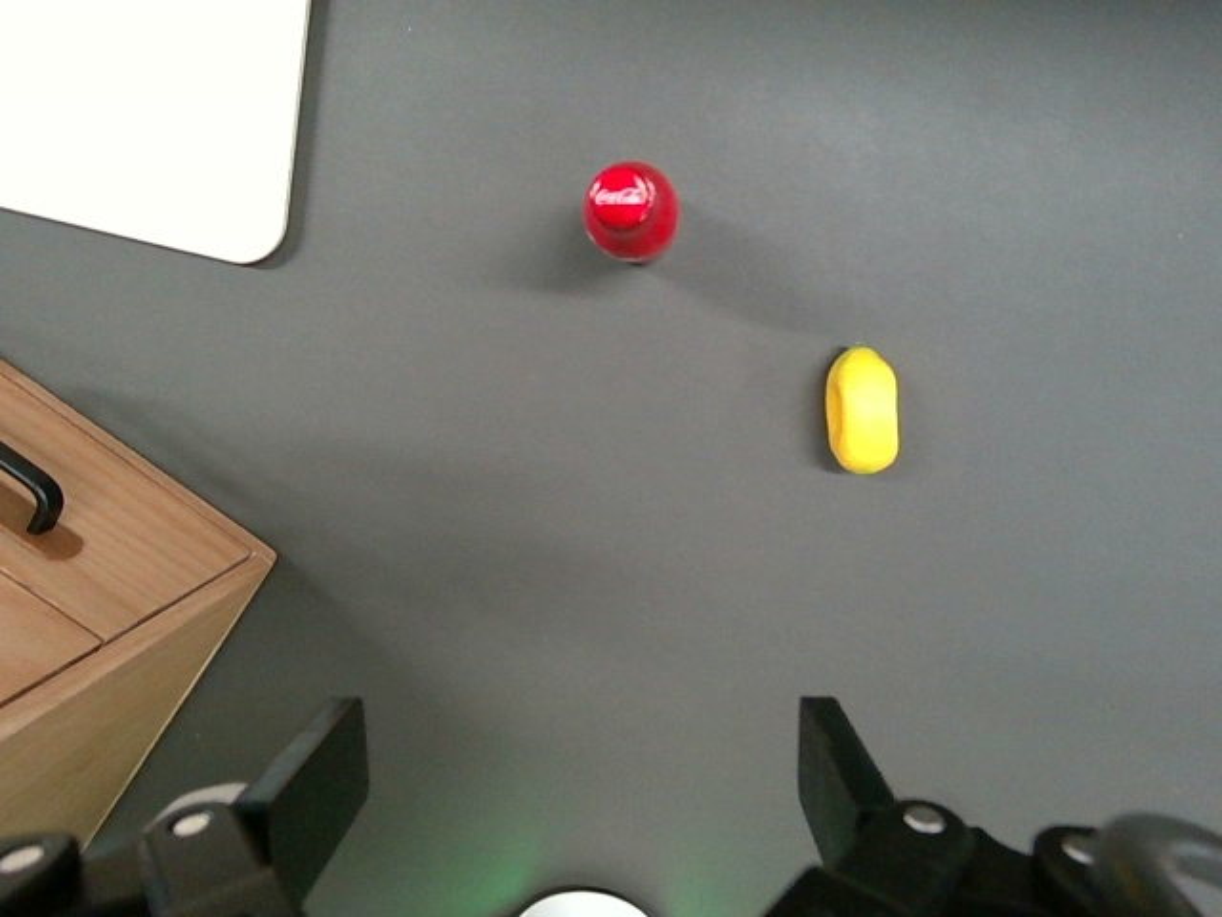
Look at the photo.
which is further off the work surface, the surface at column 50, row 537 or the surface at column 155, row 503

The surface at column 50, row 537.

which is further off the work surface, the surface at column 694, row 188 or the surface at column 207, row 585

The surface at column 207, row 585.

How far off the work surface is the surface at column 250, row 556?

2.2 centimeters.

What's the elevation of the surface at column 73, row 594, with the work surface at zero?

15.1 centimeters.

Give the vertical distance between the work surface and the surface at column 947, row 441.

0.0 centimeters.

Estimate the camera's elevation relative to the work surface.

51.9 centimeters.

